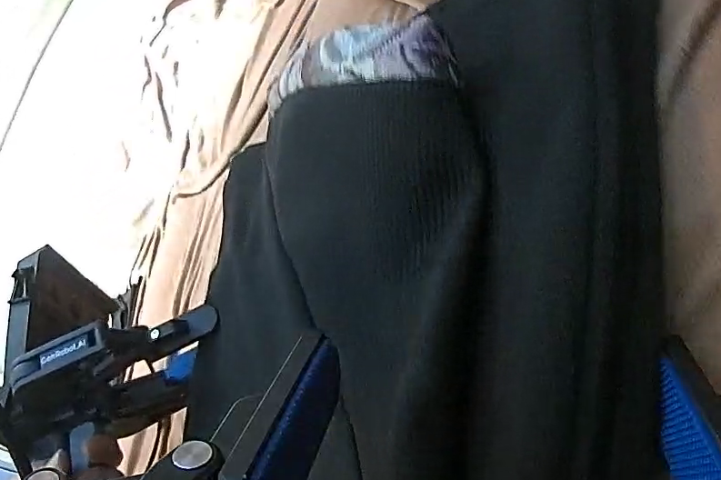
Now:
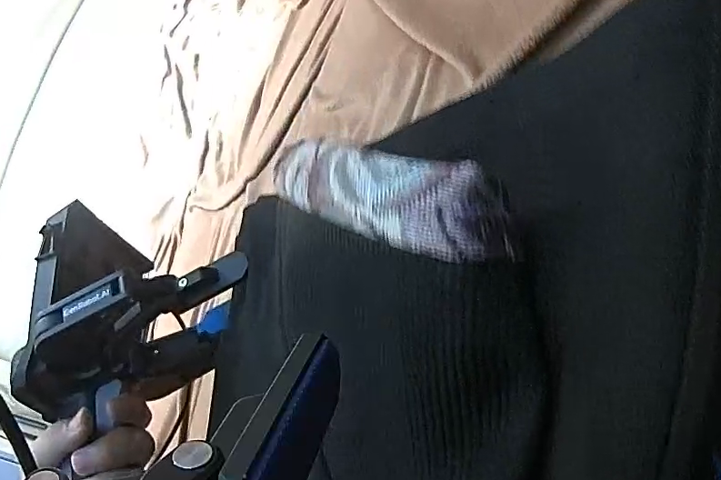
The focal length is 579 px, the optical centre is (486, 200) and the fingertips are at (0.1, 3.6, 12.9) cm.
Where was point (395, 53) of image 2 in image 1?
[367, 14]
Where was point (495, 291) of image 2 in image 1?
[442, 106]
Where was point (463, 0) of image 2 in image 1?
out of view
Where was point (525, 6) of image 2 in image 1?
out of view
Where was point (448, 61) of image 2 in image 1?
[411, 5]
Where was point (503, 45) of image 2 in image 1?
out of view
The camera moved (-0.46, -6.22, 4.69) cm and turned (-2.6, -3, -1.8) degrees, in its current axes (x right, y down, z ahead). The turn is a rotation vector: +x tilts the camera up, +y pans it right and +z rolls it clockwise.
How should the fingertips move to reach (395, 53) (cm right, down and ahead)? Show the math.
Same point in image 1: (367, 14)
Lens distortion: too large to triangulate
Depth ≈ 33.2 cm
Right of the camera ≈ -5.4 cm
Down from the camera ≈ -8.7 cm
From the fingertips = (right, down, depth) − fingertips = (-5.4, -8.7, 33.2) − (0.1, 3.6, 12.9) = (-5.5, -12.3, 20.3) cm
Between the fingers? no
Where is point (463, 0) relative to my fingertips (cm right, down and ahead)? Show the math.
Same point in image 1: out of view, so can't triangulate
Depth ≈ 28.9 cm
Right of the camera ≈ -1.2 cm
Down from the camera ≈ -10.4 cm
From the fingertips = (right, down, depth) − fingertips = (-1.2, -10.4, 28.9) − (0.1, 3.6, 12.9) = (-1.3, -14.0, 16.0) cm
Between the fingers? no
